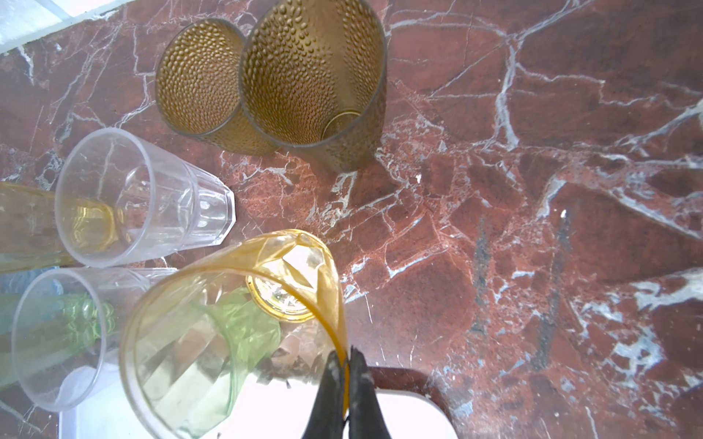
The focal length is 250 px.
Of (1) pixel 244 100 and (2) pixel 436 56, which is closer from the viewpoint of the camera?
(1) pixel 244 100

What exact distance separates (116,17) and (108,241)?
283mm

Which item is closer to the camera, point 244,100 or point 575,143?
point 244,100

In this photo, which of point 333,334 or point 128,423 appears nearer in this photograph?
point 333,334

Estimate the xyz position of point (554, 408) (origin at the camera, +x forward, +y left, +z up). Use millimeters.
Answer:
(171, -146, -121)

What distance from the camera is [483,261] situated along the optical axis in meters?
0.187

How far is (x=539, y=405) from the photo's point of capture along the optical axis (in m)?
0.173

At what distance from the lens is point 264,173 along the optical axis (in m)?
0.235

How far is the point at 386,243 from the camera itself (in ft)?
0.669

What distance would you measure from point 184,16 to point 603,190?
412 mm

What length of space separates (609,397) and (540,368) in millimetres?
41

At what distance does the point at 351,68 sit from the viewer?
6.59 inches

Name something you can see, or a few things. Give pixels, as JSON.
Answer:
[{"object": "yellow glass", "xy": [227, 316]}]

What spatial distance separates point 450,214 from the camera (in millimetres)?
194

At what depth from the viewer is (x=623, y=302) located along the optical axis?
16.6 cm

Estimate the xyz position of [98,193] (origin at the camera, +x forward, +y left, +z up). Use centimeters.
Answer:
(18.6, 18.4, 1.9)

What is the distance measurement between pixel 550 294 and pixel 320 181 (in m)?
0.192

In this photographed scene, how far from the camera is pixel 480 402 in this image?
0.181m
